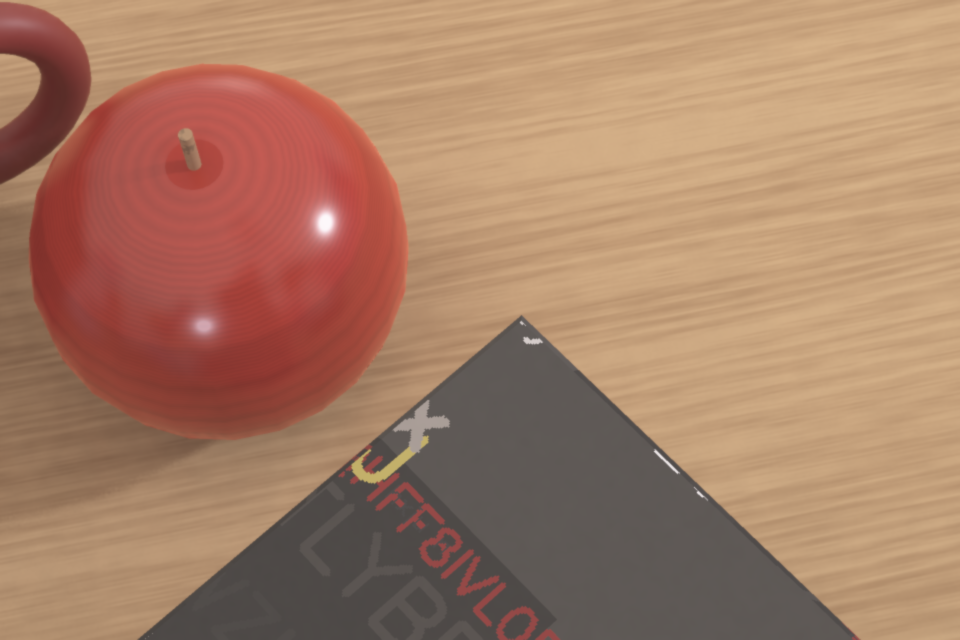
i need the depth for the spot at pixel <142, 406>
(in meters) Leave out the unit.

0.355

I'd like the distance from the camera to the spot at pixel <328, 210>. (in meters) Leave out the unit.

0.346

What's the camera depth reading for the spot at pixel <176, 129>? (in meters) Leave out the unit.

0.346

Depth to the spot at pixel <146, 379>, please. (in meters) Leave out the unit.

0.347

The spot at pixel <176, 129> to the spot at pixel <494, 616>, how far? (in meters) Leave out the unit.

0.174

what is distance of the spot at pixel <494, 616> to the camera
(in meters) Leave out the unit.

0.194

Range to the spot at pixel <232, 134>? (in meters) Leave out the unit.

0.346

